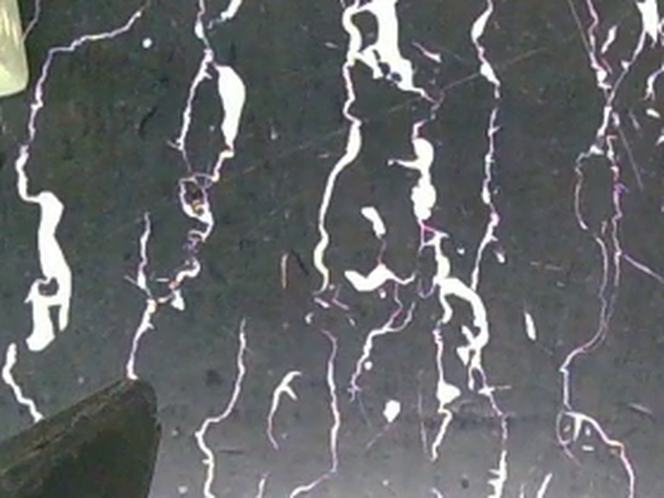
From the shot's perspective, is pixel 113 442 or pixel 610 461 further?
pixel 610 461

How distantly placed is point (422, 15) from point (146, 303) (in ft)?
0.461

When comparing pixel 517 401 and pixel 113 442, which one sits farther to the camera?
pixel 517 401

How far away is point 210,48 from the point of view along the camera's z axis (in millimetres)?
330

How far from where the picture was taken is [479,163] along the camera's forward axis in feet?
1.112

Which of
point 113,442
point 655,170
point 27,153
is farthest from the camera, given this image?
point 655,170

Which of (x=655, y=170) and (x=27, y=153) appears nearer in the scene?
(x=27, y=153)

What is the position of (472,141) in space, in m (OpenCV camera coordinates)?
(0.052, -0.039, 0.339)

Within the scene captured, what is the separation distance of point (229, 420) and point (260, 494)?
28 millimetres

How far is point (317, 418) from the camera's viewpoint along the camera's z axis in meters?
0.332

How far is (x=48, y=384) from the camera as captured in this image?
0.323 meters

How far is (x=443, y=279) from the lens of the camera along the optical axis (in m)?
0.337

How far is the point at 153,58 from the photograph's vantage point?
328mm

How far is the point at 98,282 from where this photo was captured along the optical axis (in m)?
0.325

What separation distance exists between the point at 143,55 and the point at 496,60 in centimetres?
12.4

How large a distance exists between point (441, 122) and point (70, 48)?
0.423 feet

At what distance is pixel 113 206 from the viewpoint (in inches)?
12.83

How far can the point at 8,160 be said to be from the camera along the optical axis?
0.323 m

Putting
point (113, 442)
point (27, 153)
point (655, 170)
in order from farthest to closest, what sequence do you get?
point (655, 170), point (27, 153), point (113, 442)

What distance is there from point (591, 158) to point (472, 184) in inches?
1.86

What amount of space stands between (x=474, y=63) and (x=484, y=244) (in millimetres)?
66

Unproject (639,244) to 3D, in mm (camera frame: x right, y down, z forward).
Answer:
(117, -2, 344)

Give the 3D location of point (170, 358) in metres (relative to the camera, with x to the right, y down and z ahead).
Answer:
(-0.055, 0.038, 0.327)
